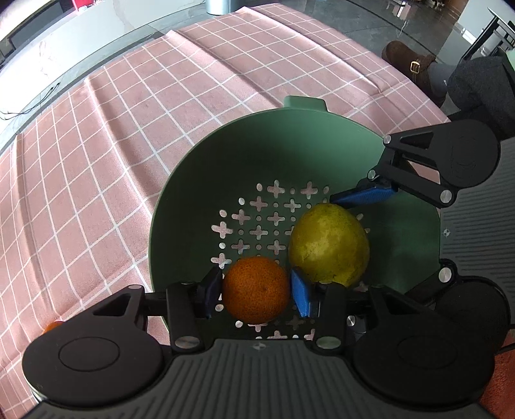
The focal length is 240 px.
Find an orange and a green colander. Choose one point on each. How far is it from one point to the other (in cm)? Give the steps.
Orange: at (256, 292), depth ≈ 13.7 cm
Green colander: at (206, 180), depth ≈ 16.8 cm
Difference across the image ≈ 7.8 cm
Depth difference = 16.8 − 13.7 = 3.1 cm
Straight-line distance = √(difference across the image² + depth difference²) = √(7.8² + 3.1²) = 8.4 cm
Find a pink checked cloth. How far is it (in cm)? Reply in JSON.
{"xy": [97, 145], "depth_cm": 23.7}
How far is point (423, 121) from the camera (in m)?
0.279
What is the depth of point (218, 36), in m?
0.319
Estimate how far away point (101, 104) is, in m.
0.258
